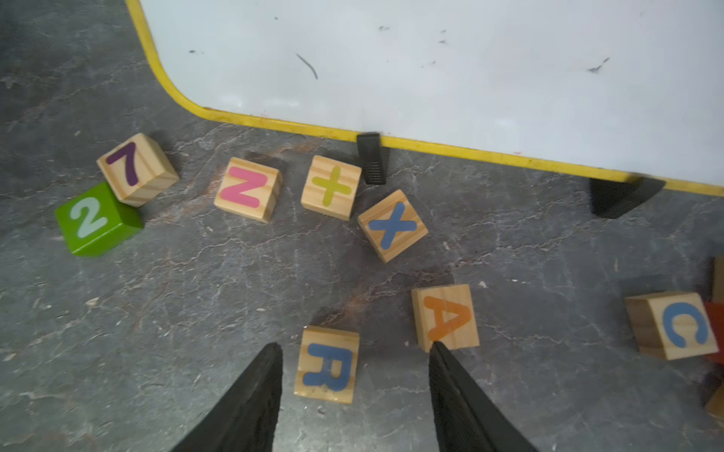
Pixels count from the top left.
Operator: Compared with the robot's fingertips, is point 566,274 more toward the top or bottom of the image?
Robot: top
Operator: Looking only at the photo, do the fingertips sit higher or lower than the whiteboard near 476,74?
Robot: lower
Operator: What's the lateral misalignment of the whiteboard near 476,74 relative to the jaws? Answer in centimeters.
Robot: 5.6 cm to the right
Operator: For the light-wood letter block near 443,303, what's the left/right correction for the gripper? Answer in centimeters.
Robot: 4.6 cm to the right
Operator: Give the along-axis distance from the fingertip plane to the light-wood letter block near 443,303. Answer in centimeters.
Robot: 4.1 cm
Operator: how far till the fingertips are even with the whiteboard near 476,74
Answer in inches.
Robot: 2.9 in
